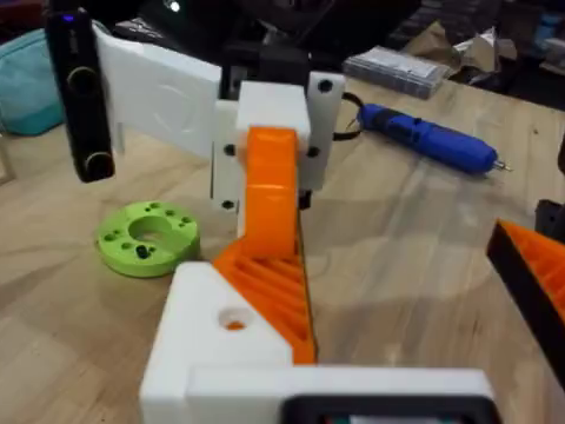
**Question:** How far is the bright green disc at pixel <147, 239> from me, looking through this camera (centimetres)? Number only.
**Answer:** 40.4

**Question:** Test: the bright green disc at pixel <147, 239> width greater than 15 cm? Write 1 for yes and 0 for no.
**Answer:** 0

